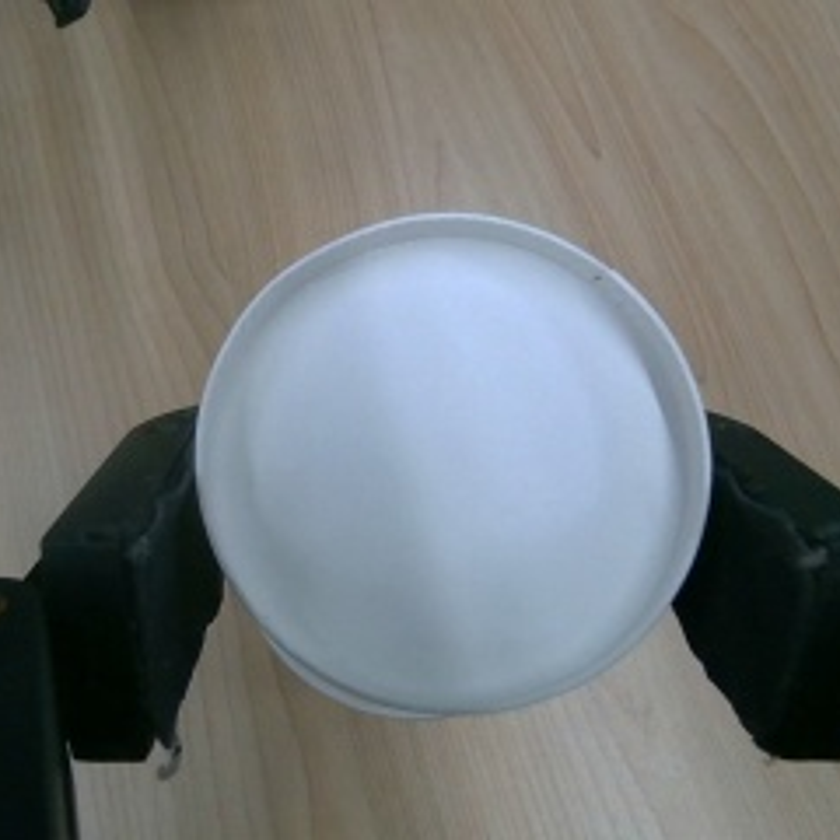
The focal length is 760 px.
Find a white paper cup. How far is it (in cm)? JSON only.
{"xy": [453, 442], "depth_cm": 8.1}
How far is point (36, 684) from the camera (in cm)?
5.9
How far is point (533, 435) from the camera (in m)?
0.081
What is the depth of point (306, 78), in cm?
31.1
